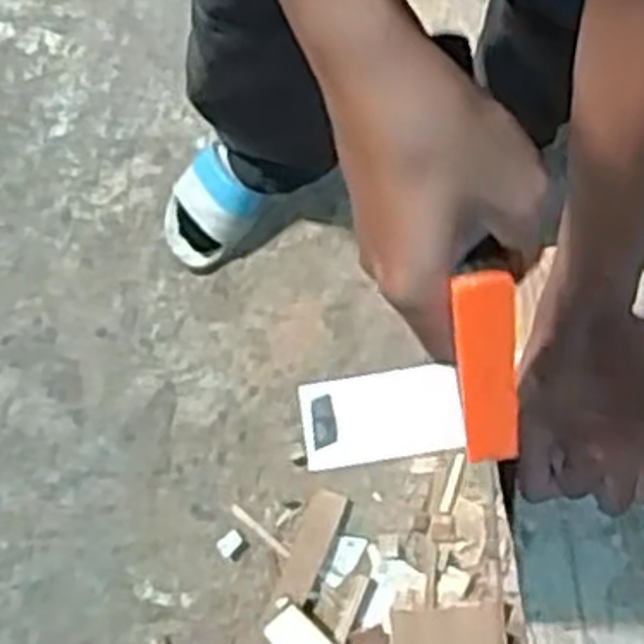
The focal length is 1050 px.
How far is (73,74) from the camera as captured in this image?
1.384m

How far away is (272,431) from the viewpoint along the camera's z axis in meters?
1.320

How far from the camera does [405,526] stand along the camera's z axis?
50.35 inches

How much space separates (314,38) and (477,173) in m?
0.071

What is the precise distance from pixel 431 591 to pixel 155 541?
1.072 ft

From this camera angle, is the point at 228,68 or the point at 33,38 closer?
the point at 228,68

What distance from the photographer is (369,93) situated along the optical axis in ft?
1.152

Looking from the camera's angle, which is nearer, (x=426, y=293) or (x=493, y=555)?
(x=426, y=293)

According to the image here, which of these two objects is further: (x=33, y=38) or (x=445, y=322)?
(x=33, y=38)

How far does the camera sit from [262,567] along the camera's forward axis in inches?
50.92

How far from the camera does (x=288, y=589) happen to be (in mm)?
1277

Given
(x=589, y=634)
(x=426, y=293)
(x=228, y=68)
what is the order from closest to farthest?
(x=426, y=293), (x=589, y=634), (x=228, y=68)

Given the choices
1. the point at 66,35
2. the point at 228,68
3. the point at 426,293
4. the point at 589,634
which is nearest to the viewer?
the point at 426,293

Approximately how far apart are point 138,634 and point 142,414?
250 mm

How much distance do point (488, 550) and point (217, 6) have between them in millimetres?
731

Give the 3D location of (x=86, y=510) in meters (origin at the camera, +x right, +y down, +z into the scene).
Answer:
(-0.267, 0.216, 1.324)

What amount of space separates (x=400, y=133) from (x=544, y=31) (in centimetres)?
19.5

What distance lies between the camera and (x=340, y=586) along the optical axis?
4.180 ft

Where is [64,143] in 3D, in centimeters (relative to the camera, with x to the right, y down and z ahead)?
(-31.6, -22.6, 137.5)

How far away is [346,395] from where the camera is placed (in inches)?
23.84

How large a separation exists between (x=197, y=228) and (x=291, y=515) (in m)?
0.363

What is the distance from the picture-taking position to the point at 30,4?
1.404 m

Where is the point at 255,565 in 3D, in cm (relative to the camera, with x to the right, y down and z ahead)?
(-7.1, 28.2, 129.6)
